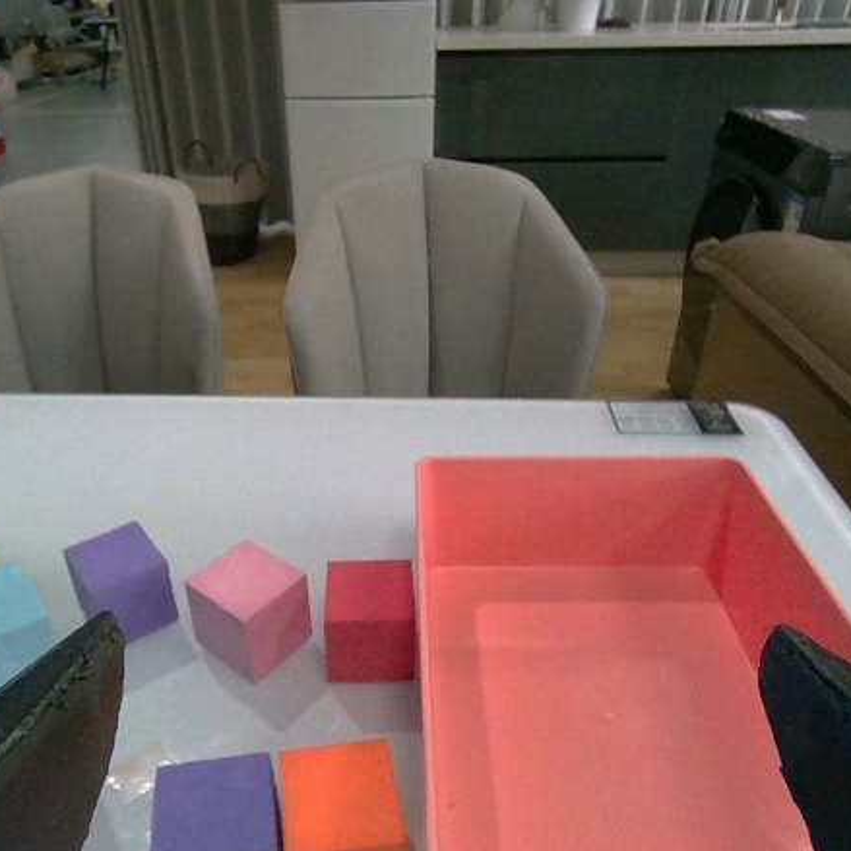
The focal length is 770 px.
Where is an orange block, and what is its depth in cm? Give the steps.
Location: (346, 838)
Endpoints: (284, 837), (401, 822)
Size in pixels = sqrt((401 - 284)^2 + (837 - 822)^2) = 118 px
Real size ≈ 5.7 cm
Depth = focal length * real size / size in pixels = 770 * 5.7 / 118 = 37.2 cm
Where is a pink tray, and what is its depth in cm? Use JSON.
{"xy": [603, 596], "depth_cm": 59.6}
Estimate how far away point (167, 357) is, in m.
1.125
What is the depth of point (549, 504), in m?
0.590
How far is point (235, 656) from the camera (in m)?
0.533
